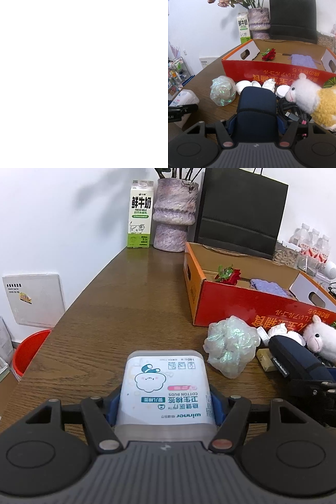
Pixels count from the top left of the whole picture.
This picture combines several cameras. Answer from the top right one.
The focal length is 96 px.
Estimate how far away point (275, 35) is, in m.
0.472
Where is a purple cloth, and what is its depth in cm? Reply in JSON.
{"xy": [302, 62], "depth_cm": 31.1}
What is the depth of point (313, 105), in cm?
12.9
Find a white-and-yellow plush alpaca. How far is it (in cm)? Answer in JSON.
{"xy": [321, 102], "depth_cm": 11.5}
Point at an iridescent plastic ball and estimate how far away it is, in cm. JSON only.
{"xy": [222, 91], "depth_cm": 19.2}
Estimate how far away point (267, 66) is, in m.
0.201
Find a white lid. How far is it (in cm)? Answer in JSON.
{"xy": [282, 91], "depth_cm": 20.5}
